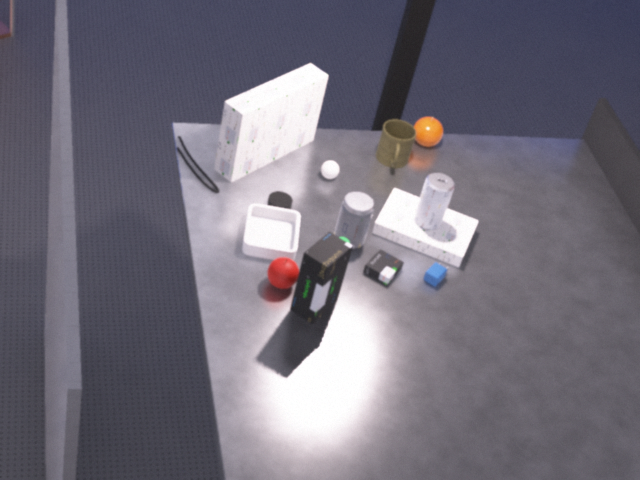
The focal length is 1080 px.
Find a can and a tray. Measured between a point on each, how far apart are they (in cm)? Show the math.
Can: at (434, 201), depth ≈ 242.8 cm
Tray: at (271, 232), depth ≈ 242.3 cm
Gap in the image plane ≈ 37.2 cm
Depth gap = 242.8 − 242.3 = 0.5 cm
Straight-line distance = √(gap in the image plane² + depth gap²) = √(37.2² + 0.5²) = 37.2 cm
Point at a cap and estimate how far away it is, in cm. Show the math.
Position in the image: (280, 200)
Opposite edges: (268, 197), (292, 201)
Apparent span = √((292 − 268)² + (201 − 197)²) = 24 px
True span ≈ 5.7 cm
Depth = focal length × true span ÷ apparent span = 1080 × 5.7 ÷ 24 = 256.5 cm
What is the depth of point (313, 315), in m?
2.224
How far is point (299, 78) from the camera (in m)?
2.550
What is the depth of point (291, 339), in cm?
219.7
